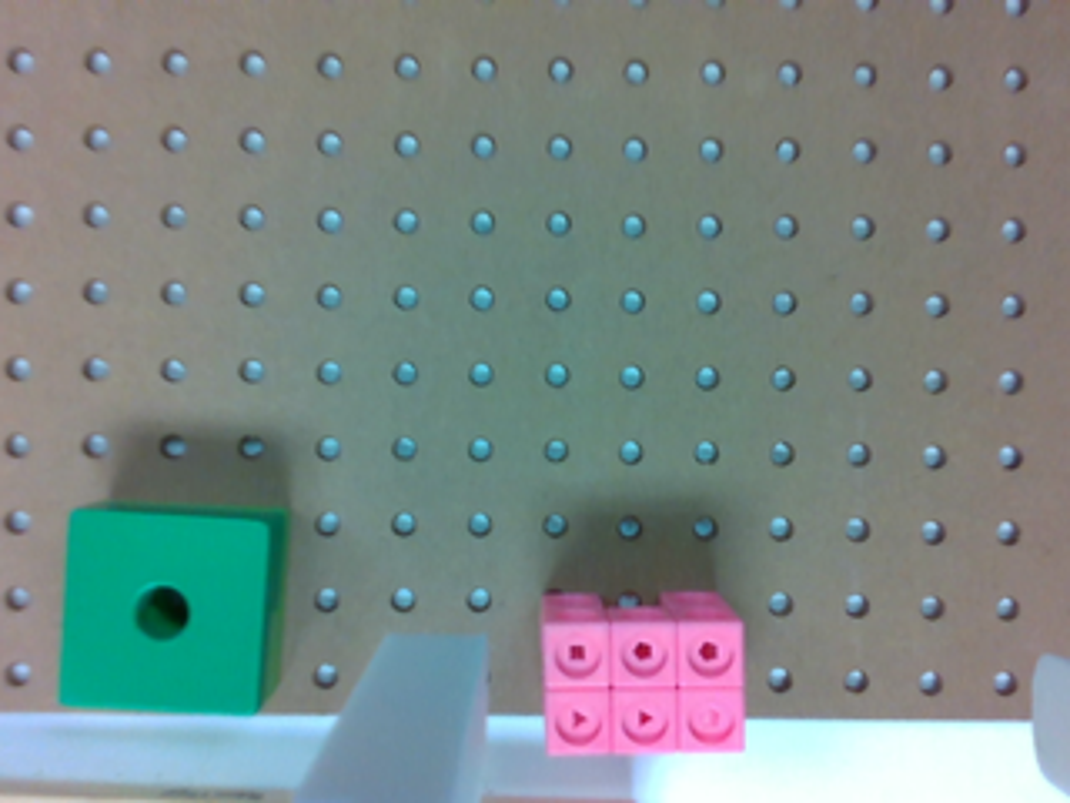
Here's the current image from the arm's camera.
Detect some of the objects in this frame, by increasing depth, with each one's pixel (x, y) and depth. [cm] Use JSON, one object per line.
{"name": "pink plastic block", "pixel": [573, 627], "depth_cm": 30.2}
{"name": "pink plastic block", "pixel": [643, 637], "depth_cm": 30.3}
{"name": "pink plastic block", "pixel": [710, 637], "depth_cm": 30.3}
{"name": "pink plastic block", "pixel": [576, 724], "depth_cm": 30.4}
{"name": "pink plastic block", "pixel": [643, 721], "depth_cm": 30.5}
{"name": "pink plastic block", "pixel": [710, 721], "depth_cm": 30.5}
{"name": "green cube", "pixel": [168, 607], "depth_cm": 33.2}

